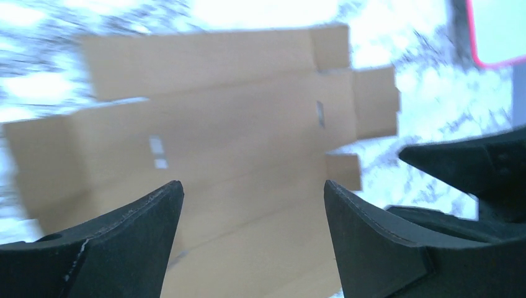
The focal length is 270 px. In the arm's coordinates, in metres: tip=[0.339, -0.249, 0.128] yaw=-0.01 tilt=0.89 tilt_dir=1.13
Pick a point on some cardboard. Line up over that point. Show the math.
Cardboard: pixel (260, 102)
Spot straight below the gripper: (199, 163)
Gap right in the picture ≈ 0.061 m
Gap up in the picture ≈ 0.059 m
Picture right, in the arm's axes = (cos(yaw), sin(yaw)) = (cos(-0.01), sin(-0.01)) = (1.000, -0.010)
Picture up, in the arm's axes = (-sin(yaw), cos(yaw)) = (0.010, 1.000)
Move = gap right * picture right + gap up * picture up = 0.061 * (1.000, -0.010) + 0.059 * (0.010, 1.000) = (0.062, 0.058) m
Goal = tip + move = (0.339, -0.249) + (0.062, 0.058) = (0.401, -0.191) m
Length of the move = sqrt(0.062^2 + 0.058^2) = 0.085 m
Lined up already (within 0.02 m)? 0.085 >= 0.02, so no
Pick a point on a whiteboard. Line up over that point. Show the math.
Whiteboard: pixel (495, 17)
Spot straight below the gripper: (199, 163)
Gap right in the picture ≈ 0.400 m
Gap up in the picture ≈ 0.188 m
Picture right, in the arm's axes = (cos(yaw), sin(yaw)) = (cos(-0.01), sin(-0.01)) = (1.000, -0.010)
Picture up, in the arm's axes = (-sin(yaw), cos(yaw)) = (0.010, 1.000)
Move = gap right * picture right + gap up * picture up = 0.400 * (1.000, -0.010) + 0.188 * (0.010, 1.000) = (0.402, 0.184) m
Goal = tip + move = (0.339, -0.249) + (0.402, 0.184) = (0.741, -0.065) m
Length of the move = sqrt(0.402^2 + 0.184^2) = 0.442 m
Lined up already (within 0.02 m)? 0.442 >= 0.02, so no
